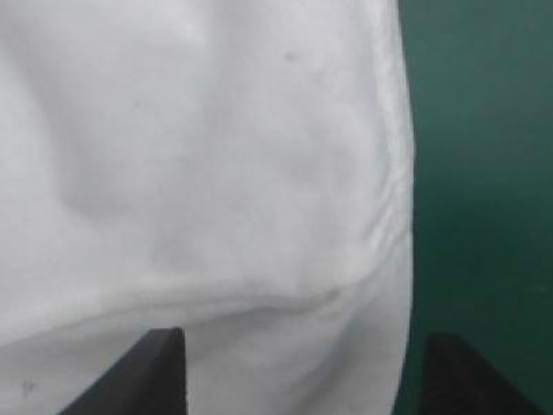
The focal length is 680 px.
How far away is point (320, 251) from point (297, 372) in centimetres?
3.0

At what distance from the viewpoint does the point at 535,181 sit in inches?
5.86

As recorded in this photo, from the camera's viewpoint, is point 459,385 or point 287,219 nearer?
point 459,385

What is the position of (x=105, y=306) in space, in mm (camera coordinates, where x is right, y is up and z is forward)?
(-38, -22, 155)

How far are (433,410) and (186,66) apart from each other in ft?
0.274

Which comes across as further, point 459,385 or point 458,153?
point 458,153

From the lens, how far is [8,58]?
0.474 ft

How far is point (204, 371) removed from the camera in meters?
0.159

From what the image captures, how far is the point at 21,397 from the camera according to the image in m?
0.160

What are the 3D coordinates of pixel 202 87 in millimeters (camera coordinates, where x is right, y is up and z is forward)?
(-16, 26, 145)

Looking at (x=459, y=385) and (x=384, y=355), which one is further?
(x=384, y=355)

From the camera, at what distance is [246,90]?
145mm

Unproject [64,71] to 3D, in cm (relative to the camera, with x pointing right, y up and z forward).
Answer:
(-4.4, 2.9, 14.4)

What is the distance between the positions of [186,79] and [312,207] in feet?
0.126

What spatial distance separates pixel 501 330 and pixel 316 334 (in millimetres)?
43

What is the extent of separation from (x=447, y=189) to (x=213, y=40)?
60mm

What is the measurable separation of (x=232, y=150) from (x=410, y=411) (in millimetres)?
75

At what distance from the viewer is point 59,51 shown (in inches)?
5.63

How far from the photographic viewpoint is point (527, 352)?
0.158m

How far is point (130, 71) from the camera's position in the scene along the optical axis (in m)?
0.144

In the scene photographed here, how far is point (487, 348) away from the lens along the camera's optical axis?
158 millimetres
